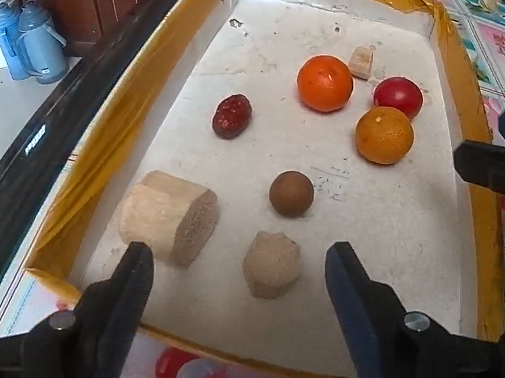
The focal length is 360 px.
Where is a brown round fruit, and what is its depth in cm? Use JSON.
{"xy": [290, 191], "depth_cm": 16.5}
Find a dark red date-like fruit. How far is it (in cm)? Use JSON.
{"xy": [231, 117], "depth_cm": 20.1}
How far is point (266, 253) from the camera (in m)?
0.144
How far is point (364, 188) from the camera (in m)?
0.188
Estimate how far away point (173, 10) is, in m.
0.211
